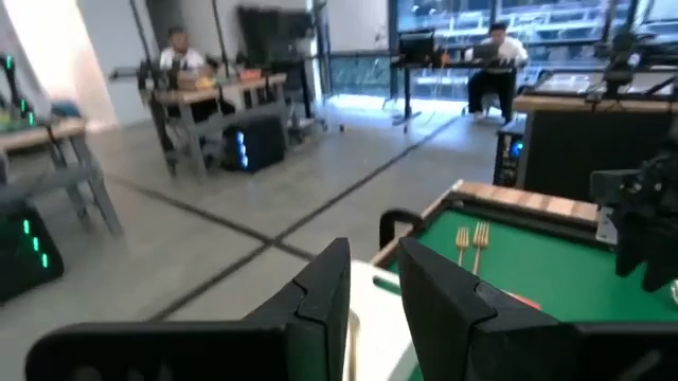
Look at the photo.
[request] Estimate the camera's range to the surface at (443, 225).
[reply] ~71.5 centimetres
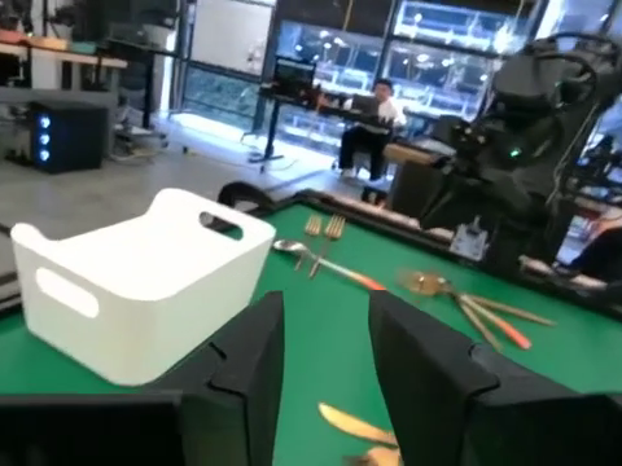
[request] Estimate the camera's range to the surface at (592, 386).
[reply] ~44.6 centimetres
